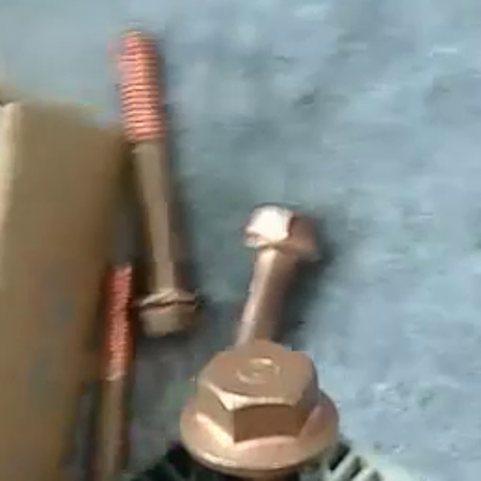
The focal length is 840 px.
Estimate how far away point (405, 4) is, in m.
0.191
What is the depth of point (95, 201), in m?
0.201
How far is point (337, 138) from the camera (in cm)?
19.9
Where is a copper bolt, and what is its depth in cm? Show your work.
Location: (166, 303)
Endpoints: (123, 35), (172, 333)
Size in pixels = sqrt((172 - 123)**2 + (333 - 35)**2) = 302 px
True size ~ 7.4 cm
Depth = focal length * true size / size in pixels = 840 * 7.4 / 302 = 20.6 cm
